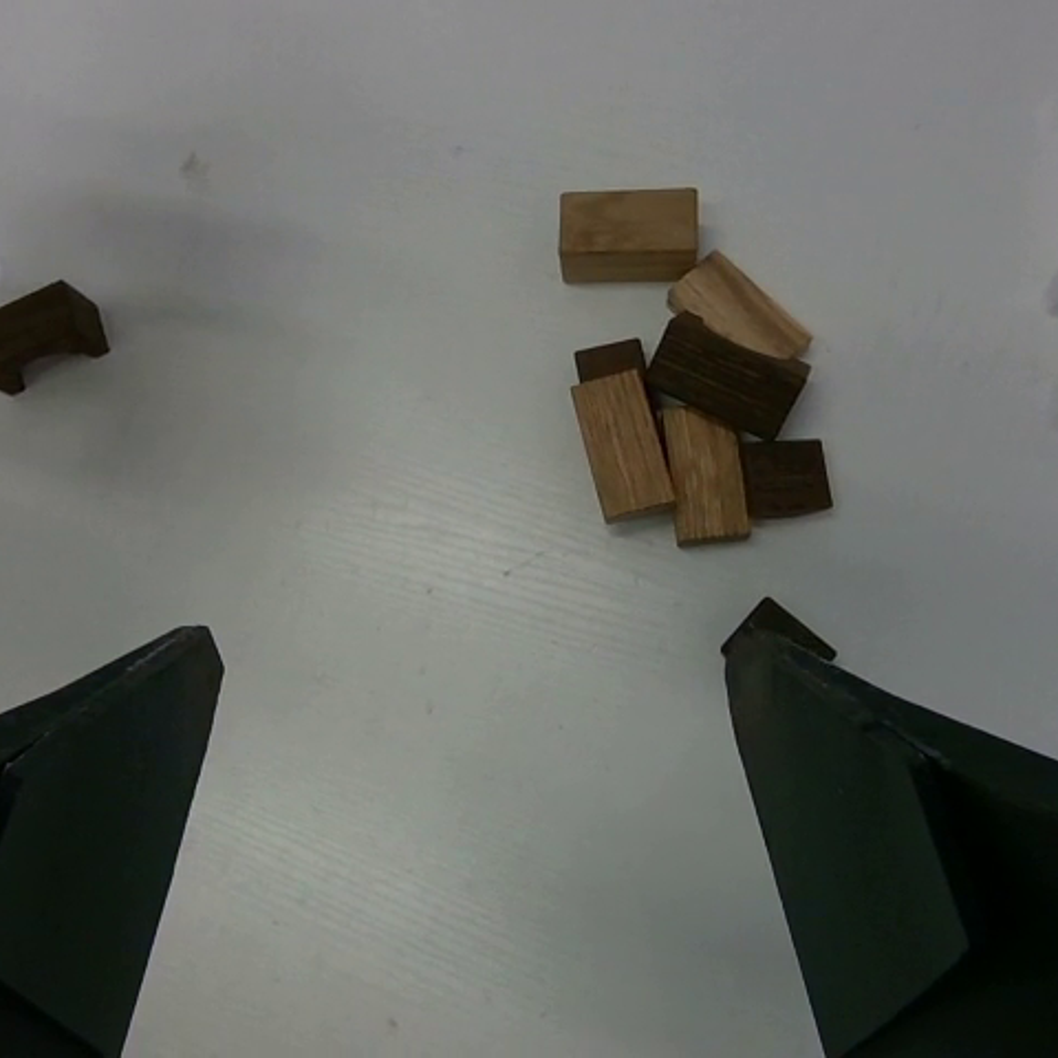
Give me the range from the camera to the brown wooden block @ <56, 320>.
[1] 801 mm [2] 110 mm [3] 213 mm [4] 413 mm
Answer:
4
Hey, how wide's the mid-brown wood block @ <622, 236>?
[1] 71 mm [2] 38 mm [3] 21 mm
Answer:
2
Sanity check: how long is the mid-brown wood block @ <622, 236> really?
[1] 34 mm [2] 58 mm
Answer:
2
